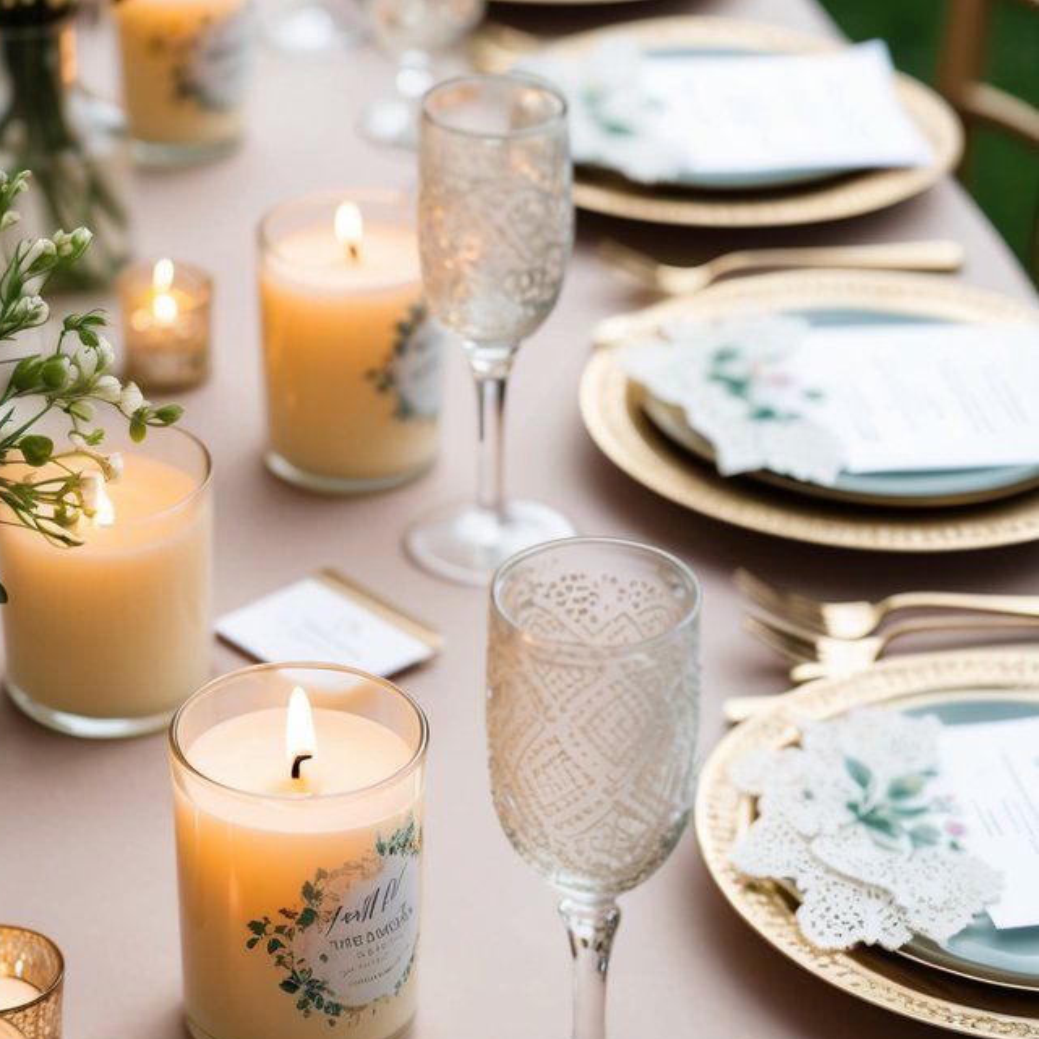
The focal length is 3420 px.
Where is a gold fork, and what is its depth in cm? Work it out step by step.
Location: (773, 258)
Endpoints: (608, 266), (963, 255)
Apparent size = √((963 − 608)² + (266 − 255)²) = 355 px
True size ≈ 15.2 cm
Distance from the camera = focal length × true size / apparent size = 3420 × 15.2 / 355 = 146.4 cm
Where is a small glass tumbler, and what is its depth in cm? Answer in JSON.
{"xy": [297, 866], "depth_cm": 98.7}
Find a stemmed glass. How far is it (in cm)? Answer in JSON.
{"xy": [589, 827], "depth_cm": 94.0}
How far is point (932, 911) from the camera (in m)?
1.042
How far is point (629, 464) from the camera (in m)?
1.300
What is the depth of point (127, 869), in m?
1.105
